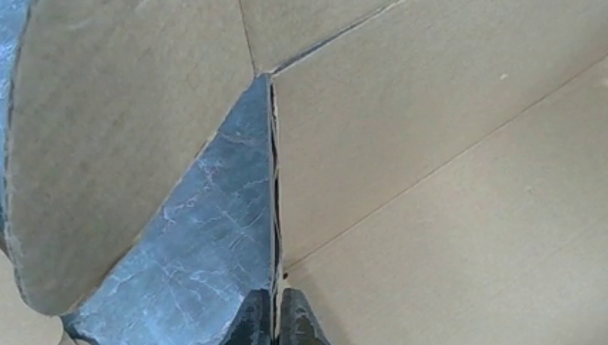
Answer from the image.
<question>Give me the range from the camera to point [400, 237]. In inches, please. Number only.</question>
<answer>13.9</answer>
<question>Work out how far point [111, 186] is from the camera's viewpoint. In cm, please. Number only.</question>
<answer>11.7</answer>
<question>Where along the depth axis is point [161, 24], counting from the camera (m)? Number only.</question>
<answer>0.098</answer>
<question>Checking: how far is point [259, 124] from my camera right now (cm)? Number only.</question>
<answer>35.3</answer>
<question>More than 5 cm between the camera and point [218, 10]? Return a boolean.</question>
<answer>true</answer>
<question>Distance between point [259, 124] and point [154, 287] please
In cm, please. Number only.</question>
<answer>10.8</answer>
